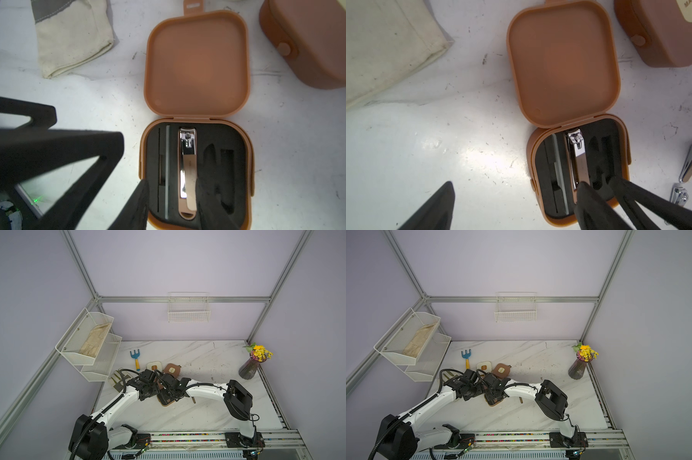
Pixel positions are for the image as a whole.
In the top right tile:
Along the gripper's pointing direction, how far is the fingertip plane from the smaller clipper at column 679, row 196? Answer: Approx. 7.2 centimeters
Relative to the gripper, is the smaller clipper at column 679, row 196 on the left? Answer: No
